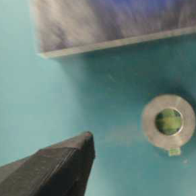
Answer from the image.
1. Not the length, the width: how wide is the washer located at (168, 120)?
Roughly 2.3 centimeters
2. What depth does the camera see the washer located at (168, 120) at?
Roughly 19.0 centimeters
